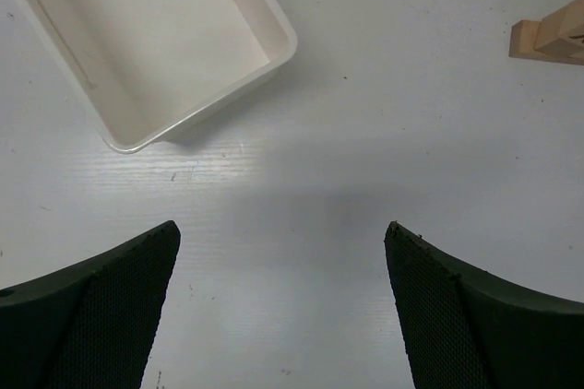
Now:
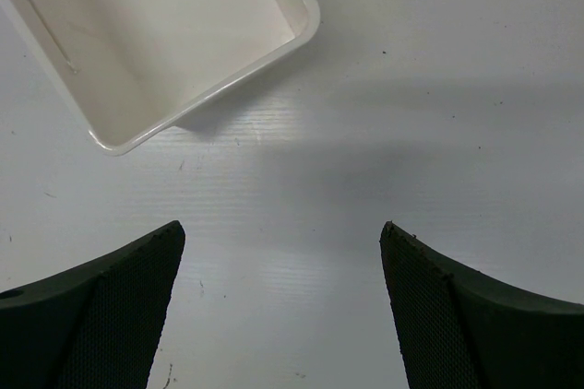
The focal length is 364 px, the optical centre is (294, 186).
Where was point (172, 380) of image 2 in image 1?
[160, 388]
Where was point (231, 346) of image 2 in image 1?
[218, 348]
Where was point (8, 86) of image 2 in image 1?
[11, 108]
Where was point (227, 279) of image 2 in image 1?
[215, 282]
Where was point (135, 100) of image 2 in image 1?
[133, 118]
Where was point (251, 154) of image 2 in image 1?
[236, 165]
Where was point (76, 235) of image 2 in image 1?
[68, 246]
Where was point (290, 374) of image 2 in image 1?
[276, 374]
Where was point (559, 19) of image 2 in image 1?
[480, 52]
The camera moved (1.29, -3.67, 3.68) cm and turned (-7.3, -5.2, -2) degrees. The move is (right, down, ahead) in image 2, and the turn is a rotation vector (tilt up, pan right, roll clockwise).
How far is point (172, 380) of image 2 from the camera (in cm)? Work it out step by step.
Match in image 1: (160, 388)
Lens distortion: small
With the camera's turn undone = (160, 388) rotated by (7.3, 5.2, 2) degrees = (197, 323)
Parallax in y = 323 - 380 = -57 px
Pixels from centre = 323 - 186 = 137 px
Depth = (focal length * move down - pixels from centre * move ahead) / parallax = (364 * (-3.67) - 137 * 3.68) / (-57) = (-1335.88 - 504.16) / (-57) = -1840.04 / (-57) = 32.3 cm
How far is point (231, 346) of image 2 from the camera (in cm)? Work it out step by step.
Match in image 1: (218, 348)
Lens distortion: small
With the camera's turn undone = (218, 348) rotated by (7.3, 5.2, 2) degrees = (250, 291)
Parallax in y = 291 - 346 = -55 px
Pixels from centre = 291 - 186 = 105 px
Depth = (focal length * move down - pixels from centre * move ahead) / parallax = (364 * (-3.67) - 105 * 3.68) / (-55) = (-1335.88 - 386.4) / (-55) = -1722.28 / (-55) = 31.3 cm
